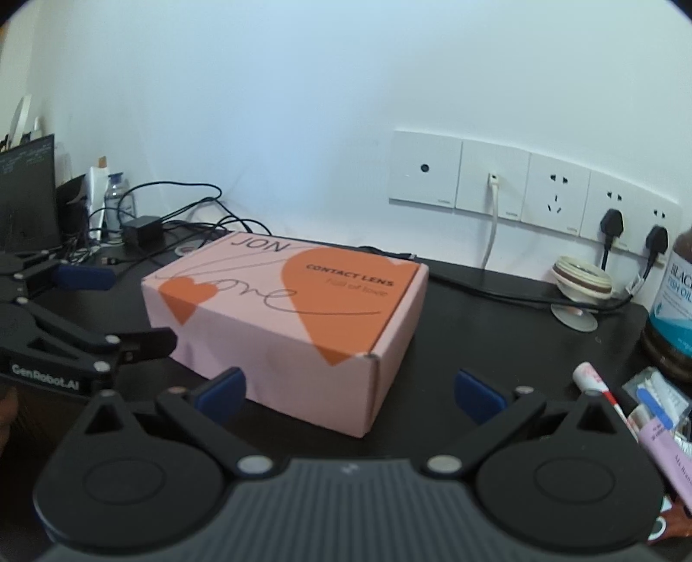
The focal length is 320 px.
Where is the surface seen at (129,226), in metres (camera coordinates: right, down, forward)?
(-0.343, -0.105, 0.407)

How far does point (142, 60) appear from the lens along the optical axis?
1.363 feet

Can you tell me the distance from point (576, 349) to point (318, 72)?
446 mm

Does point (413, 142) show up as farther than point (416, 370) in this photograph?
Yes

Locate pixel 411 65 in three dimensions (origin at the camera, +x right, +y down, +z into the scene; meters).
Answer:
(0.079, -0.283, 0.317)

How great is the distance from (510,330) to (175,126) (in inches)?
23.72

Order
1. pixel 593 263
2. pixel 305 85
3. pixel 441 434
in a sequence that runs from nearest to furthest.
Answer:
pixel 441 434, pixel 593 263, pixel 305 85

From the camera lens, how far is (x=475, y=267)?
397mm

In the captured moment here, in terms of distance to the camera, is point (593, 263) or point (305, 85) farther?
point (305, 85)

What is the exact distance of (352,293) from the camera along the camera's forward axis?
0.600ft

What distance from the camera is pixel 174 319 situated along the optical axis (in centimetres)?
18.3

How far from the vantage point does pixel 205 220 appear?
1.686ft

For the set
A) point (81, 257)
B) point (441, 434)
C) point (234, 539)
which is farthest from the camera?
point (81, 257)

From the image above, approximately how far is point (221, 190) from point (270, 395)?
1.370 ft

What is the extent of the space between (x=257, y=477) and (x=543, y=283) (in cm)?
40.3

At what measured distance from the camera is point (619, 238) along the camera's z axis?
0.981 ft

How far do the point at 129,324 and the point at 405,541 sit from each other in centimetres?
29.3

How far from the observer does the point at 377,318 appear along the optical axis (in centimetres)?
16.2

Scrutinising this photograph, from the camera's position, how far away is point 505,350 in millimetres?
236

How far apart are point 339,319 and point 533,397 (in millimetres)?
101

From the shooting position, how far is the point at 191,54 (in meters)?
0.389

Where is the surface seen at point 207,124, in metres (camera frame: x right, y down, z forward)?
(-0.233, -0.280, 0.439)

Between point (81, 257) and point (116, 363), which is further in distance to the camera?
point (81, 257)
